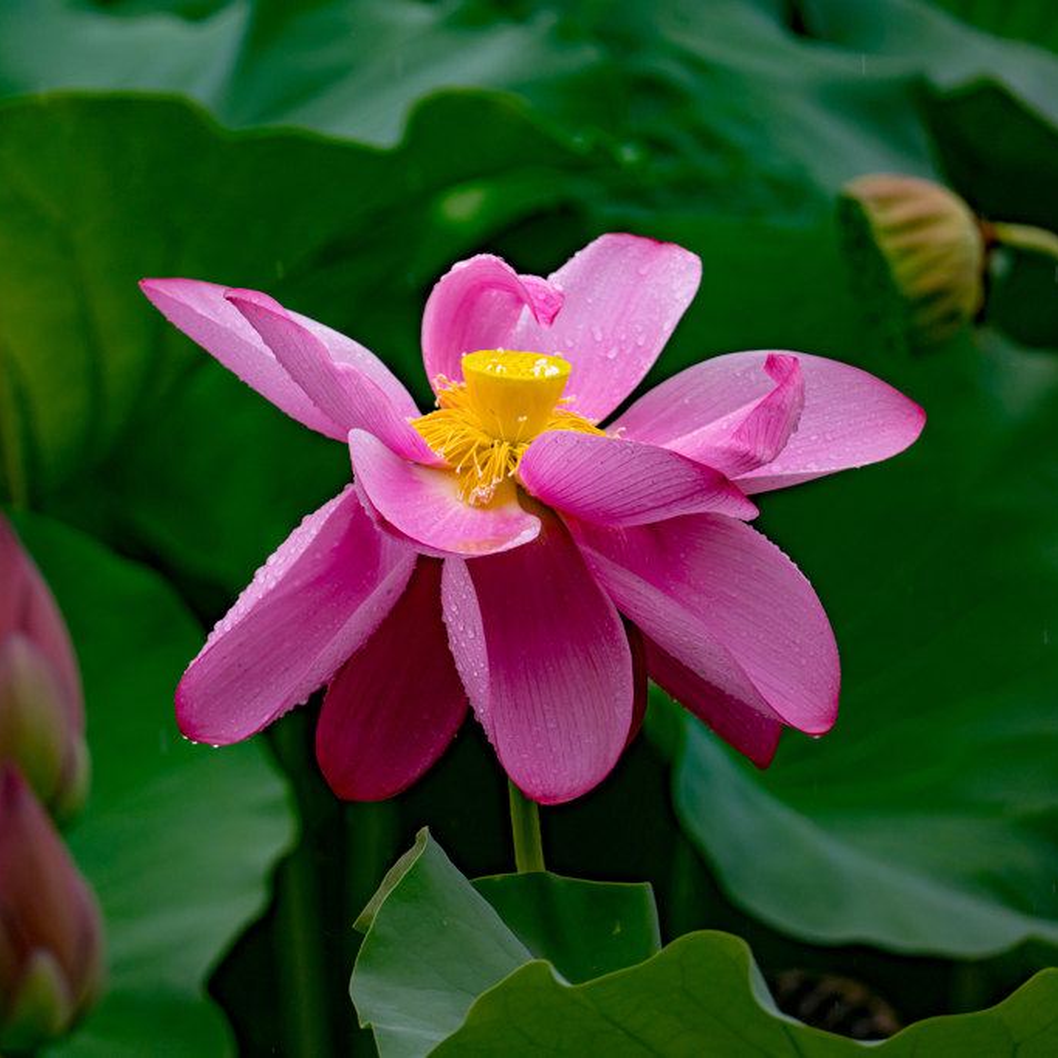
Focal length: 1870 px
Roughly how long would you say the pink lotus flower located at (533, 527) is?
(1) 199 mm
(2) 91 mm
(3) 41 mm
(1) 199 mm
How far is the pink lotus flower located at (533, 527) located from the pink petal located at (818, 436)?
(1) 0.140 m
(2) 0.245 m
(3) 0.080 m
(3) 0.080 m
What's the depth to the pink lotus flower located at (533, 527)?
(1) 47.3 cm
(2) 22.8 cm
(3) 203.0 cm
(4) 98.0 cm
(1) 47.3 cm
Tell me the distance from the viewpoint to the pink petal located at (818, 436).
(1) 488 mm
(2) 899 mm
(1) 488 mm
